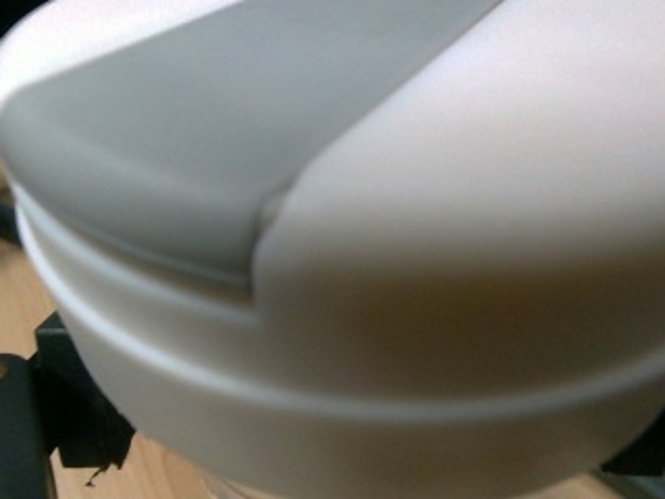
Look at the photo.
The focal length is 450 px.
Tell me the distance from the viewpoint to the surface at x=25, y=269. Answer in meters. 0.276
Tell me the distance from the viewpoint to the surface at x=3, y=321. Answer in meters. 0.241
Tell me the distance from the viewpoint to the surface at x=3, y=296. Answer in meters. 0.257
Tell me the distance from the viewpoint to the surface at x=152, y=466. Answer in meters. 0.181
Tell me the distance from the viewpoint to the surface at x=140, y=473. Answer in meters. 0.179
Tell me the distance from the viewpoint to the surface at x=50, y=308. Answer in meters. 0.248
